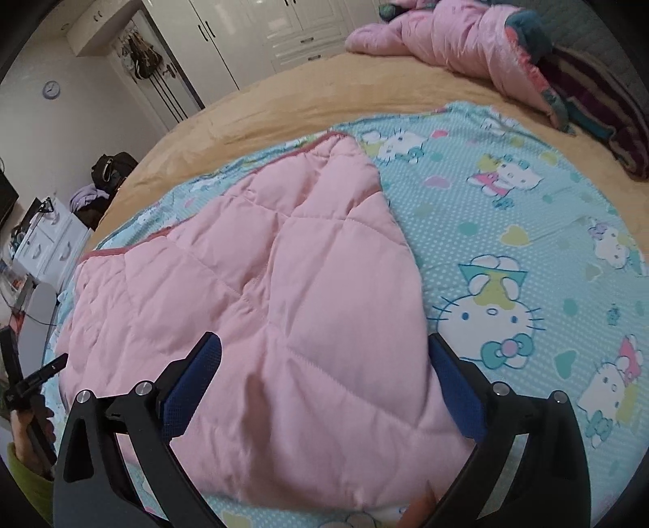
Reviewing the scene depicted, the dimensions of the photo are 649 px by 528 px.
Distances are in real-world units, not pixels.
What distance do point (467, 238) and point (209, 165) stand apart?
22.33 inches

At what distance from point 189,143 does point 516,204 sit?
3.396 ft

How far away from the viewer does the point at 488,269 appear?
0.197m

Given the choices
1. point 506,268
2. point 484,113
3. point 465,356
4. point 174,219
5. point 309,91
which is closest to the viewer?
point 465,356

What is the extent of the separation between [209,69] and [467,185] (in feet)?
8.452

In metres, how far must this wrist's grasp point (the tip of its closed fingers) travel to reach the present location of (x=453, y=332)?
0.120

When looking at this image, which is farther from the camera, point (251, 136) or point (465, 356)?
point (251, 136)

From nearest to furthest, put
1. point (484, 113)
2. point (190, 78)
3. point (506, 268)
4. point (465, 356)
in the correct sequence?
point (465, 356) < point (506, 268) < point (484, 113) < point (190, 78)

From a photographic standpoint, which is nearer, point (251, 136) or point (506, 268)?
point (506, 268)

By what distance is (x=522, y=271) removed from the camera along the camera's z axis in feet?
0.599

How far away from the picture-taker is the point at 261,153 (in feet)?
1.503

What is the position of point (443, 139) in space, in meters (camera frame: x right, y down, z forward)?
(0.192, -0.201, 0.322)

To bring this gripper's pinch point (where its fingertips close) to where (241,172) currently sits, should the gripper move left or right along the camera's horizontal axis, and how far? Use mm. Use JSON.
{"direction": "left", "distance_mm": 157}

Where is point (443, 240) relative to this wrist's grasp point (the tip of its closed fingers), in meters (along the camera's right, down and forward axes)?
(0.122, -0.064, 0.103)

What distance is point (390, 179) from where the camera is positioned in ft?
0.998

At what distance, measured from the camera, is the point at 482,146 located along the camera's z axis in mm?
289

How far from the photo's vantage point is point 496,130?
290 millimetres

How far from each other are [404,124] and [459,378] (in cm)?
43.1

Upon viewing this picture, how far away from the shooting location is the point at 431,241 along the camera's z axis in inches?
9.29

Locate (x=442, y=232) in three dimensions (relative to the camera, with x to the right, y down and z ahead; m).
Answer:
(0.125, -0.036, 0.237)

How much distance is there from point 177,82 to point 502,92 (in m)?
2.947

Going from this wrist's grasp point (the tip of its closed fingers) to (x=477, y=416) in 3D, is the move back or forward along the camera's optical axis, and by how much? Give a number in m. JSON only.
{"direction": "back", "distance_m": 0.071}

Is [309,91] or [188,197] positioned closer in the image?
[188,197]

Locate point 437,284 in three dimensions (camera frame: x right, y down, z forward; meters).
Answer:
(0.104, 0.016, 0.209)

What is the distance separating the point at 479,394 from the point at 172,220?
1.772ft

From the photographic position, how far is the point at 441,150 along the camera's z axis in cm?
30.9

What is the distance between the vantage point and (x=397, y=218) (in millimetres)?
266
